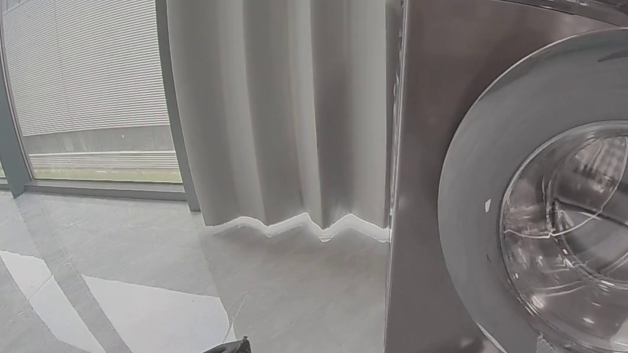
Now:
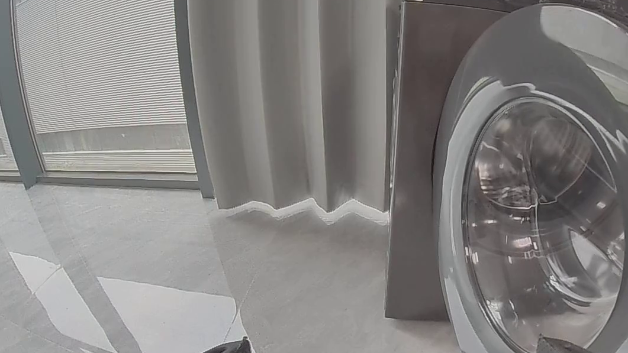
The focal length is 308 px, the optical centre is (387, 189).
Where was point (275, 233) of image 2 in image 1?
[265, 253]
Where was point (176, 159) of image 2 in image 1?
[170, 165]
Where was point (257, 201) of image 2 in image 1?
[247, 217]
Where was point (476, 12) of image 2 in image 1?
[500, 6]
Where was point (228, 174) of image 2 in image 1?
[215, 187]
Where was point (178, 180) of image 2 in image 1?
[165, 191]
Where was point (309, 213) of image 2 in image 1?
[303, 230]
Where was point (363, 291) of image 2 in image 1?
[360, 323]
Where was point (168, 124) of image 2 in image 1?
[153, 132]
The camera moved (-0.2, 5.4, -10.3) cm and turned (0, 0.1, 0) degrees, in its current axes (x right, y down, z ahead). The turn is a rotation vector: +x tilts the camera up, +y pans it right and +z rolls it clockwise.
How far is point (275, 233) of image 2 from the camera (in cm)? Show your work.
Match in image 1: (265, 253)
Lens distortion: too large to triangulate
Depth by eye ≈ 110.2 cm
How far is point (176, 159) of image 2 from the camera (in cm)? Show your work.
Match in image 1: (170, 165)
Lens distortion: too large to triangulate
Depth by eye ≈ 134.9 cm
